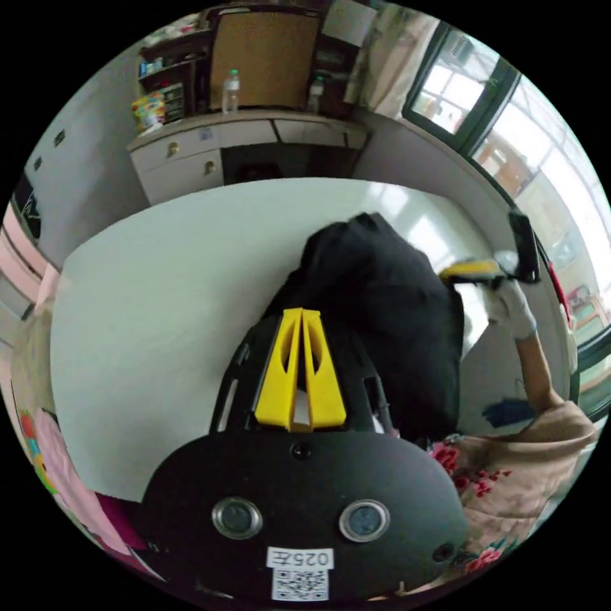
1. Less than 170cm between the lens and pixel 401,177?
Yes
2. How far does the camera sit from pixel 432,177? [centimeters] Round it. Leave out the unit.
73
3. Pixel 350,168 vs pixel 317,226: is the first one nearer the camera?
No
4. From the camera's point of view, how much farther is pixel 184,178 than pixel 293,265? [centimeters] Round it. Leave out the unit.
50
